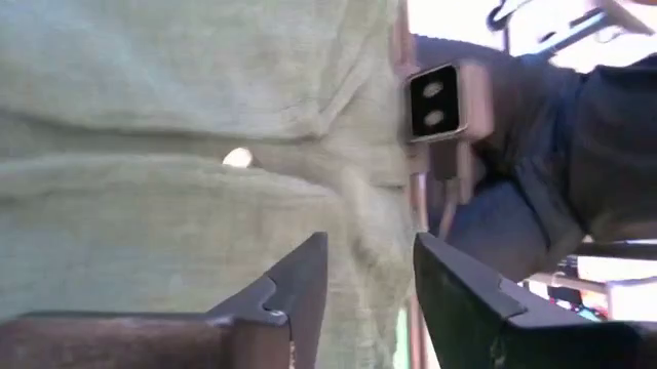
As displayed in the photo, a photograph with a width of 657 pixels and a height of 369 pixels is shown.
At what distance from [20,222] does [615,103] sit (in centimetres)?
84.3

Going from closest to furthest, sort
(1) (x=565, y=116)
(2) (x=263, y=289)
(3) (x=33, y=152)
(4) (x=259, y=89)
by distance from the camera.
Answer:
(2) (x=263, y=289) < (3) (x=33, y=152) < (4) (x=259, y=89) < (1) (x=565, y=116)

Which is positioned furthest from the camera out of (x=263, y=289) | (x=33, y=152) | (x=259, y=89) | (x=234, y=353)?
(x=259, y=89)

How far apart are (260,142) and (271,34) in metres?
0.063

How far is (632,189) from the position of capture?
0.622 metres

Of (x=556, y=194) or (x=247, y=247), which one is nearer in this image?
(x=247, y=247)

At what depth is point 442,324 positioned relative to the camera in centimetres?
7.9

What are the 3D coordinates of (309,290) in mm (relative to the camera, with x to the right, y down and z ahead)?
(-5, 22, 72)

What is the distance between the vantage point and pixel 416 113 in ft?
0.743

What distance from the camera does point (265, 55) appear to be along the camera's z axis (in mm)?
182

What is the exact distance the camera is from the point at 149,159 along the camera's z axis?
0.485 feet

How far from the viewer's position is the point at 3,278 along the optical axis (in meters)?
0.119

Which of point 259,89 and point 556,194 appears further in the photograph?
point 556,194

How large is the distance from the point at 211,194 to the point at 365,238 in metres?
0.095

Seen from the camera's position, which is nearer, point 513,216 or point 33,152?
point 33,152

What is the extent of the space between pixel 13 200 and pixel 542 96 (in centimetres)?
82.3

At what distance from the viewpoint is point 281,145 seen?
0.603 feet

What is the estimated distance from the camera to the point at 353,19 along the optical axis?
0.716ft

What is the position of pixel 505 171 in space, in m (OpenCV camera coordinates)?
(0.402, -0.036, 0.763)

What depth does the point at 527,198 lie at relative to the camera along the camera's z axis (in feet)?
2.428

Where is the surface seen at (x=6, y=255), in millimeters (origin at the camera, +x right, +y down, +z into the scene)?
(-119, 25, 120)

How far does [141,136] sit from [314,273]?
116mm

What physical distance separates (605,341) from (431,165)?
20.6 cm
